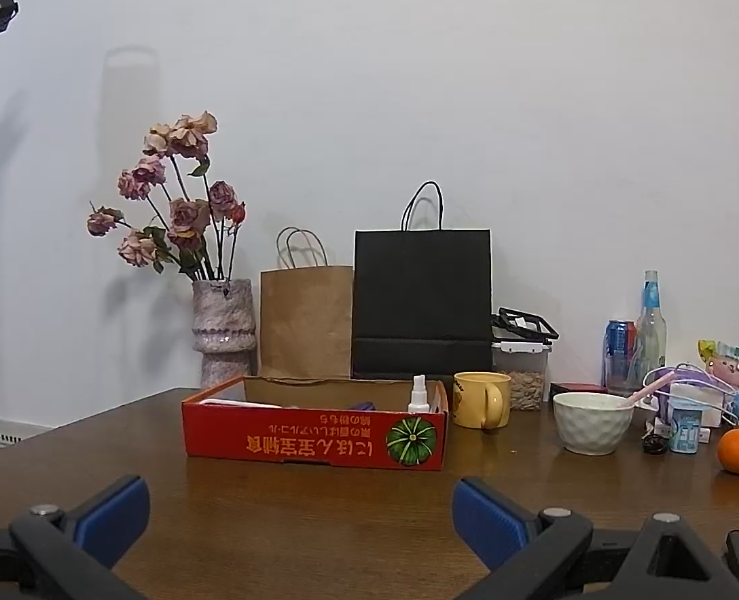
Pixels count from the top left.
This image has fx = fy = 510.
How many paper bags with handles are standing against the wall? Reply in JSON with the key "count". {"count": 2}
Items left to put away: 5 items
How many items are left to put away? 5 items
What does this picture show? A brown table against a white wall holds a vase of flowers, paper bags, a red box, a mug, a bowl and other small items, with gripper parts in the foreground.
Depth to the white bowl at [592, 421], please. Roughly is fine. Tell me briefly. The camera is 594mm from the white bowl at [592, 421].
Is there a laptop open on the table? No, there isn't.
